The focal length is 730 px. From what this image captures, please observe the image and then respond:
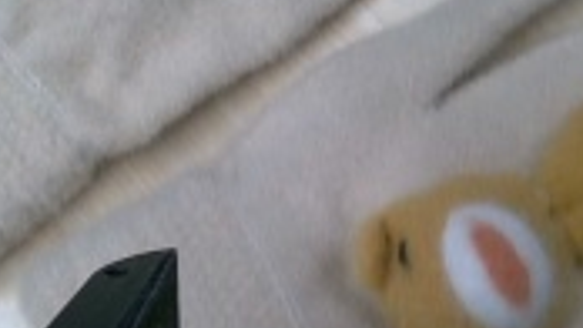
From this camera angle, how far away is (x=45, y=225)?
0.182 meters

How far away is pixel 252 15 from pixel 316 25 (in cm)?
1.7

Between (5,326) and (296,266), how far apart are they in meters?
0.074

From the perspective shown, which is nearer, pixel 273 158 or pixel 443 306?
pixel 443 306

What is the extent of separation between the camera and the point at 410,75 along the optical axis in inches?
6.89

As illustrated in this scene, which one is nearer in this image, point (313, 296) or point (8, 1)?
point (313, 296)

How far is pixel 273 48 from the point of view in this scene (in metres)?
0.188

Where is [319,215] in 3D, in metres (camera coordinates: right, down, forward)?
(0.006, 0.011, 0.158)

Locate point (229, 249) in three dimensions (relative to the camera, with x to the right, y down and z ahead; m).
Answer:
(-0.013, 0.018, 0.155)

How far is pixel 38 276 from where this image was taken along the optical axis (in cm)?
16.0

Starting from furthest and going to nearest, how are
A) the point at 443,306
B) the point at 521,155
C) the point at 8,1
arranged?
the point at 8,1 → the point at 521,155 → the point at 443,306

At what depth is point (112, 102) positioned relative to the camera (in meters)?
0.178

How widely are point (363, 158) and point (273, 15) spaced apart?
5.0cm

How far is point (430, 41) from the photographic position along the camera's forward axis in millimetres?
179

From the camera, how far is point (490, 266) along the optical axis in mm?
128

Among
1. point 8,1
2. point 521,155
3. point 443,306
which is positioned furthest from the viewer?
point 8,1

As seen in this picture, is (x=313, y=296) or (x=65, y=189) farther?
(x=65, y=189)

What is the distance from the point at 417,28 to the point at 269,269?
0.072 meters

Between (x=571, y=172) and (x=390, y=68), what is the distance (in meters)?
0.050

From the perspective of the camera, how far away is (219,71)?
184 mm

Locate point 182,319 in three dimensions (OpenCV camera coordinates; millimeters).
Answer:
(-22, 32, 149)

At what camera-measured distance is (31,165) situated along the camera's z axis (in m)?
0.171

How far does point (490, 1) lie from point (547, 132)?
39 millimetres
